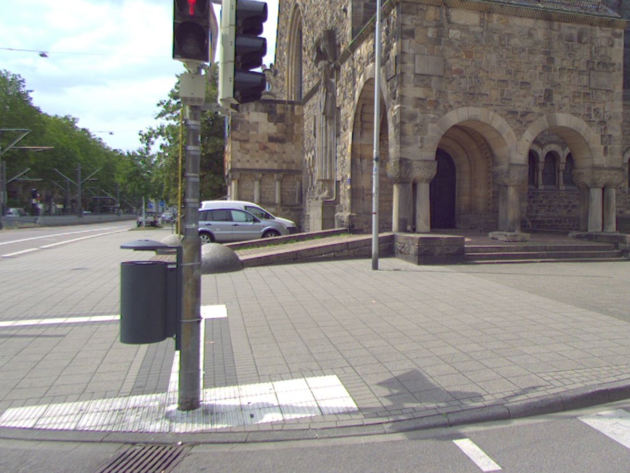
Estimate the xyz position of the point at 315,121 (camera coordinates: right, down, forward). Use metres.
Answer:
(0.03, -4.51, 24.32)

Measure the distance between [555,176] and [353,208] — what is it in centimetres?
976

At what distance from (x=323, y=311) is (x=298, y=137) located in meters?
22.9

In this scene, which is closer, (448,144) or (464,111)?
(464,111)

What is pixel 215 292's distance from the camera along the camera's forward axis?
1022 centimetres

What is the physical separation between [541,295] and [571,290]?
0.90 meters

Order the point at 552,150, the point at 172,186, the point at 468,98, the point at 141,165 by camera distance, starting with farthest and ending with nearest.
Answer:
the point at 141,165 > the point at 172,186 > the point at 552,150 > the point at 468,98

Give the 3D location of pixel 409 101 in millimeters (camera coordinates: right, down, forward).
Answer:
(2464, -3383, 15175)

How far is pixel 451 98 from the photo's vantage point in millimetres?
15386

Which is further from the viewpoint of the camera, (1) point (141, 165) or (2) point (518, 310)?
(1) point (141, 165)

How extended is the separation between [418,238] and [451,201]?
909cm

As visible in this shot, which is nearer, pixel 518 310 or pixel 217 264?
pixel 518 310

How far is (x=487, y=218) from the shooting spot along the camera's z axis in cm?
2136

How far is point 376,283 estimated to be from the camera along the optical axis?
10.7m

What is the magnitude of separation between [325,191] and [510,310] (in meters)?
16.3

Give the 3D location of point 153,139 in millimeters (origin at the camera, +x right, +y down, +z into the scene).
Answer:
(-13619, -7979, 52698)

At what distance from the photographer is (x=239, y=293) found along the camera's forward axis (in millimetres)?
10033

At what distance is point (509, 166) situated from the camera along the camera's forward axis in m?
15.9

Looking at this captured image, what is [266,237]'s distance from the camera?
20.1 m

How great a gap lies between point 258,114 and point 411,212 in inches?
651

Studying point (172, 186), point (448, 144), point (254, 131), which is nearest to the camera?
point (448, 144)

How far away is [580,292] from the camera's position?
9426mm

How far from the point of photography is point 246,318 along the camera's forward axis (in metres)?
8.12
